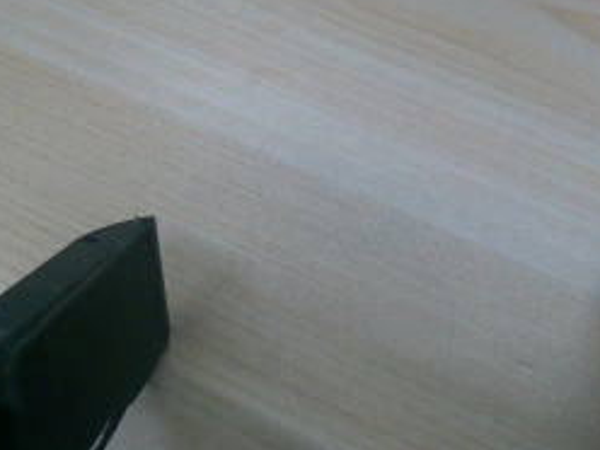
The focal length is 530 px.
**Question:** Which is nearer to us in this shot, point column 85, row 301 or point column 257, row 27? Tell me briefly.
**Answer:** Looks like point column 85, row 301.

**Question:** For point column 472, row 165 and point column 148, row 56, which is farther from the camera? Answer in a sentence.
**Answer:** That would be point column 148, row 56.

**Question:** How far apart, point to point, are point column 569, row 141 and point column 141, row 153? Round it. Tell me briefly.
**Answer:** Looks like 9 centimeters.

